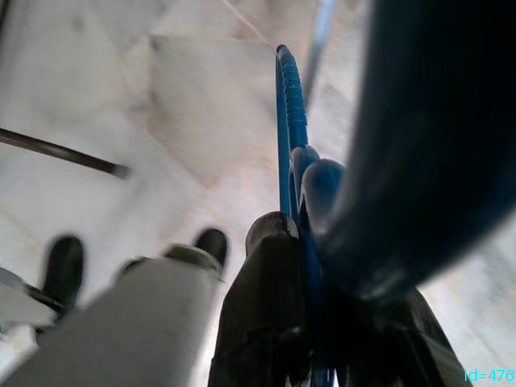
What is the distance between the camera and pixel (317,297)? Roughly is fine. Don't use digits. seventy-eight millimetres
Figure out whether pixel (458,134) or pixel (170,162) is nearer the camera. pixel (458,134)
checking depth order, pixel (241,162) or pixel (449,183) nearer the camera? pixel (449,183)
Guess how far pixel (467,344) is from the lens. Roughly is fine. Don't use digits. six hundred thirty-five millimetres
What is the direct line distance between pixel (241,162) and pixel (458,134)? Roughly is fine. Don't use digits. five hundred eighty-nine millimetres
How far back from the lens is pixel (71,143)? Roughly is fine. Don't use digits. six hundred fifty-one millimetres
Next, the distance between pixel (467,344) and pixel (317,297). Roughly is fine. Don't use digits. seven hundred forty millimetres
